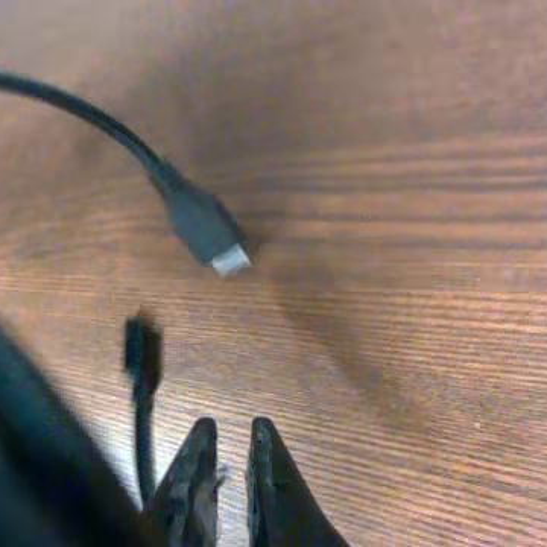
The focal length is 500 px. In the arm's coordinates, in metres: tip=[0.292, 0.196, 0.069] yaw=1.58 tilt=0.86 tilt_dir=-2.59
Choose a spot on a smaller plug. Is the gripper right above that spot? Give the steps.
Smaller plug: pixel (143, 348)
Going straight down, the gripper lands at: (231, 452)
Offset right in the picture ≈ -0.098 m
Offset up in the picture ≈ 0.036 m
Picture right, in the arm's axes = (cos(yaw), sin(yaw)) = (cos(1.58), sin(1.58)) = (-0.009, 1.000)
Picture up, in the arm's axes = (-sin(yaw), cos(yaw)) = (-1.000, -0.009)
Move = offset right × picture right + offset up × picture up = -0.098 × (-0.009, 1.000) + 0.036 × (-1.000, -0.009) = (-0.035, -0.098) m
Target = tip + move = (0.292, 0.196) + (-0.035, -0.098) = (0.257, 0.098) m
Distance to move = √((-0.035)² + (-0.098)²) = 0.104 m
Lined up (within 0.02 m)? 0.104 ≥ 0.02, so no
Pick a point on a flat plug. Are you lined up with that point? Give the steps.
Flat plug: pixel (205, 236)
Going straight down, the gripper lands at: (231, 452)
Offset right in the picture ≈ -0.056 m
Offset up in the picture ≈ 0.078 m
Picture right, in the arm's axes = (cos(yaw), sin(yaw)) = (cos(1.58), sin(1.58)) = (-0.009, 1.000)
Picture up, in the arm's axes = (-sin(yaw), cos(yaw)) = (-1.000, -0.009)
Move = offset right × picture right + offset up × picture up = -0.056 × (-0.009, 1.000) + 0.078 × (-1.000, -0.009) = (-0.077, -0.057) m
Target = tip + move = (0.292, 0.196) + (-0.077, -0.057) = (0.215, 0.139) m
Distance to move = √((-0.077)² + (-0.057)²) = 0.096 m
Lined up (within 0.02 m)? 0.096 ≥ 0.02, so no
